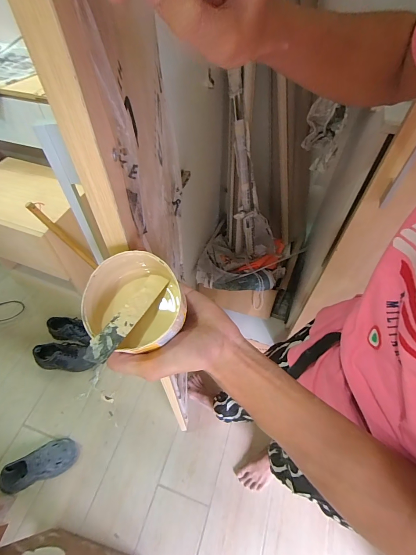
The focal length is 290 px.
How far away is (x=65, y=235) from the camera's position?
1053 millimetres

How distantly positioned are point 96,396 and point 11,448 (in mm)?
351

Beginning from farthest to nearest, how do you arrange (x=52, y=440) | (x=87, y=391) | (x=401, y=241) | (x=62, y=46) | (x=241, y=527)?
(x=87, y=391)
(x=52, y=440)
(x=241, y=527)
(x=401, y=241)
(x=62, y=46)

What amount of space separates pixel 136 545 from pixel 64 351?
74.8cm

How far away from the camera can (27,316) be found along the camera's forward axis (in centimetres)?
141.5

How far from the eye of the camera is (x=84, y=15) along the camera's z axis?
6.35 inches

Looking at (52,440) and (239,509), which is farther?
(52,440)

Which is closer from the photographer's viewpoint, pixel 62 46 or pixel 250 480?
pixel 62 46

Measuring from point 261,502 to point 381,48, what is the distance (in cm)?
124.9

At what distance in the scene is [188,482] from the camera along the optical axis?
1060 mm

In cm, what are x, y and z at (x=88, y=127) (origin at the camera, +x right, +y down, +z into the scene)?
(-7.6, -9.4, 18.2)

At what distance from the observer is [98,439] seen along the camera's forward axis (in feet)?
3.678

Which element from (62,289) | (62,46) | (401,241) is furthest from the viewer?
(62,289)

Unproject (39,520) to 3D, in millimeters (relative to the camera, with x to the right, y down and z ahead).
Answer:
(-590, 848, 994)

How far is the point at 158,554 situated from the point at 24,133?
1.665 m

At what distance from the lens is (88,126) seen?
18.1 centimetres

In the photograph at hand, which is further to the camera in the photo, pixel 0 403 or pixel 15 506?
pixel 0 403

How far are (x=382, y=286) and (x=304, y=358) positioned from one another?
0.573 ft

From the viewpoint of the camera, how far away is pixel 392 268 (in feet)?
1.079

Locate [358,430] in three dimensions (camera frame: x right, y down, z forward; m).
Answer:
(0.141, 0.144, 0.276)

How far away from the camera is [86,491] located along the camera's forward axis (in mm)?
1039

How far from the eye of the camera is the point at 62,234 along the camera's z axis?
1049 millimetres

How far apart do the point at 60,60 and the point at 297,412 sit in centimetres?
30.5
